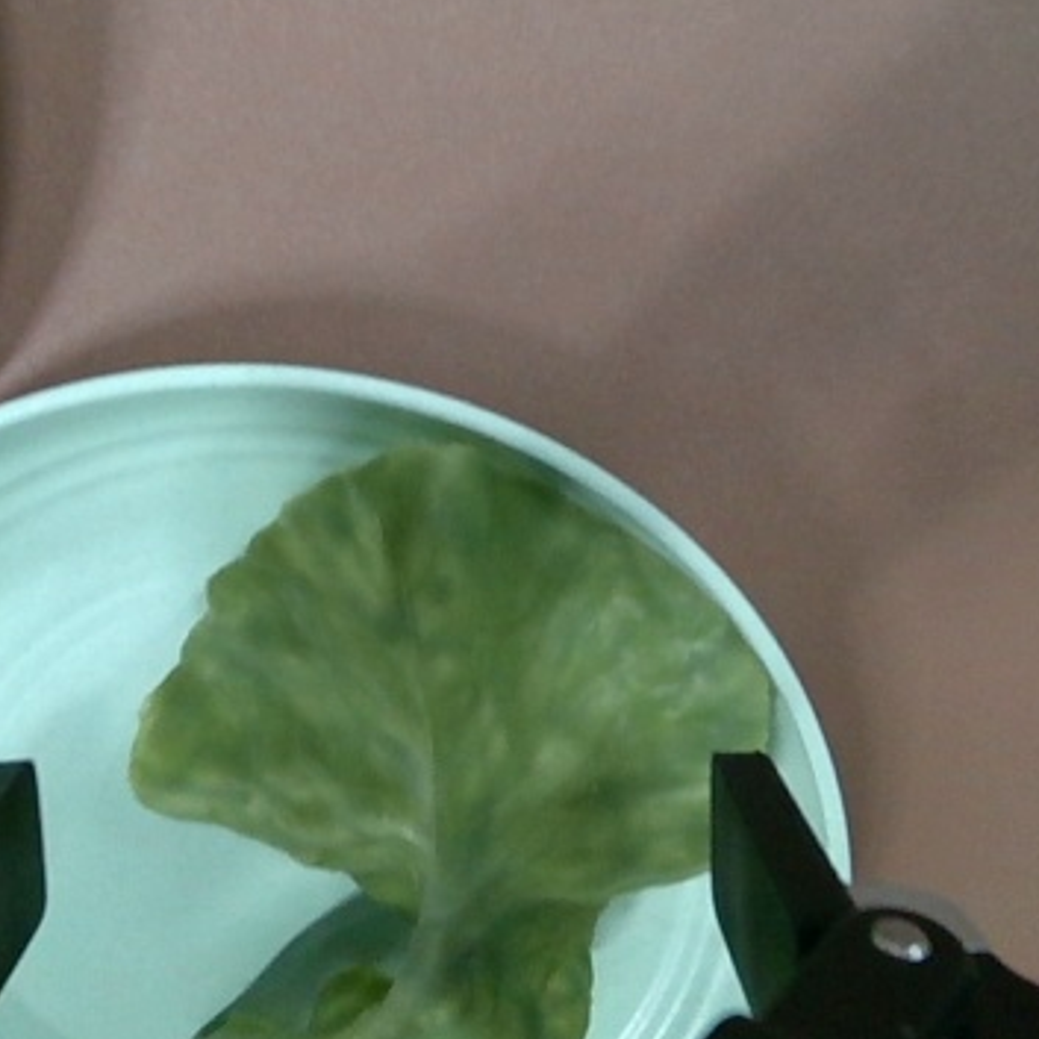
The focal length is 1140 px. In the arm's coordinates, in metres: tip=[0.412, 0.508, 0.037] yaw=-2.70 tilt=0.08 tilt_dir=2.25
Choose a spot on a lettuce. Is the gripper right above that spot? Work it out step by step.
Lettuce: at (451, 690)
Spot straight below the gripper: (380, 755)
Error right in the image ≈ 0.010 m
Error up in the image ≈ 0.010 m
Image right, in the arm's axes = (cos(yaw), sin(yaw)) = (cos(-2.70), sin(-2.70)) = (-0.904, -0.427)
Image up, in the arm's axes = (-sin(yaw), cos(yaw)) = (0.427, -0.904)
Move = error right × image right + error up × image up = 0.010 × (-0.904, -0.427) + 0.010 × (0.427, -0.904) = (-0.005, -0.013) m
New position = tip + move = (0.412, 0.508) + (-0.005, -0.013) = (0.407, 0.495) m
Distance to move = √((-0.005)² + (-0.013)²) = 0.014 m
Lined up (within 0.02 m)? 0.014 < 0.02, so yes
